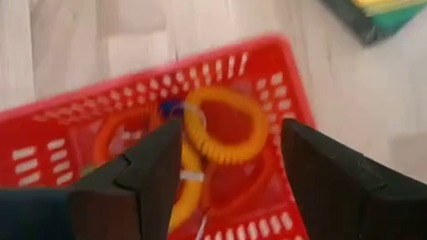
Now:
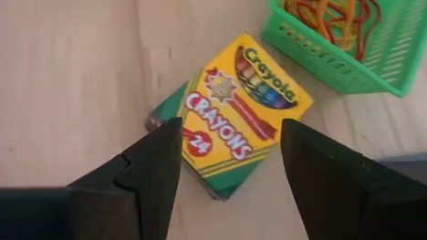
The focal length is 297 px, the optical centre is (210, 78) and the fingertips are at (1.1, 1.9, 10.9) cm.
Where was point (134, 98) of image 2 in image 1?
out of view
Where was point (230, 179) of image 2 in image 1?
[394, 18]
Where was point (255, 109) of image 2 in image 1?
out of view
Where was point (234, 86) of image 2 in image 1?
out of view
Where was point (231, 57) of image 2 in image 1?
out of view
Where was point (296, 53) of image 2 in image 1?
out of view
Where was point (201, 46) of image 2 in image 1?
out of view
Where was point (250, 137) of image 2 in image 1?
out of view
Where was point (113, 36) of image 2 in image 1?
out of view
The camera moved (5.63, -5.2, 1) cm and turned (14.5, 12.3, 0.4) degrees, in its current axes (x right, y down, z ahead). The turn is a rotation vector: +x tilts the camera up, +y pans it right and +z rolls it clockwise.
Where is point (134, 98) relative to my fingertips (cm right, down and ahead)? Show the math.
Match in image 1: out of view, so can't triangulate
Depth by eye ≈ 21.6 cm
Right of the camera = (x - centre x) * depth / focal length = (134 - 210) * 21.6 / 297 = -5.5 cm
Down from the camera = (y - centre y) * depth / focal length = (98 - 78) * 21.6 / 297 = 1.5 cm
Offset = (right, down, depth) - fingertips = (-5.5, 1.5, 21.6) - (1.1, 1.9, 10.9) = (-6.6, -0.4, 10.7) cm
Between the fingers? no
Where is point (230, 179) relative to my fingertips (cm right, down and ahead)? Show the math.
Match in image 1: (394, 18)
Lens distortion: small
Corrected for the turn = (394, 18) rotated by (-14.5, -12.3, -0.4) degrees = (312, 95)
Parallax in y = 95 - 179 = -84 px
Pixels from centre = 95 - 78 = 17 px
Depth = (focal length * move down - pixels from centre * move ahead) / parallax = (297 * (-5.2) - 17 * 1) / (-84) = (-1544.4 - 17) / (-84) = -1561.4 / (-84) = 18.6 cm
Right of the camera = (x - centre x) * depth / focal length = (230 - 210) * 18.6 / 297 = 1.3 cm
Down from the camera = (y - centre y) * depth / focal length = (179 - 78) * 18.6 / 297 = 6.3 cm
Offset = (right, down, depth) - fingertips = (1.3, 6.3, 18.6) - (1.1, 1.9, 10.9) = (0.2, 4.4, 7.7) cm
Between the fingers? no
